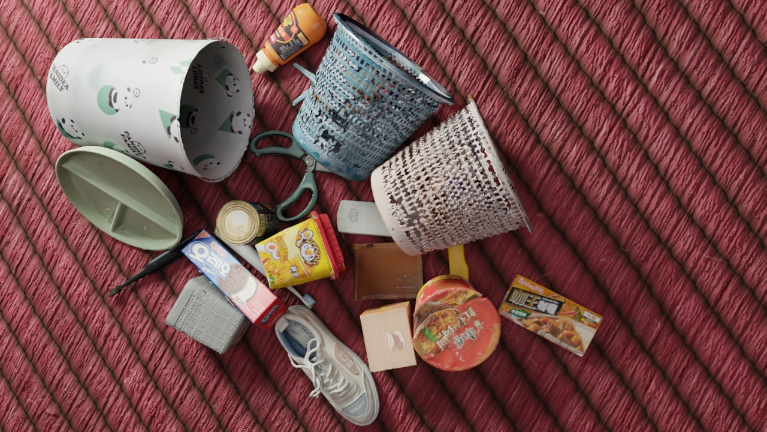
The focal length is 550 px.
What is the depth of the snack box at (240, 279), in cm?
92.7
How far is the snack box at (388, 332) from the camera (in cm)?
91.1
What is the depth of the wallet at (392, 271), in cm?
94.6
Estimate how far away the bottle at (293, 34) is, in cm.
96.0
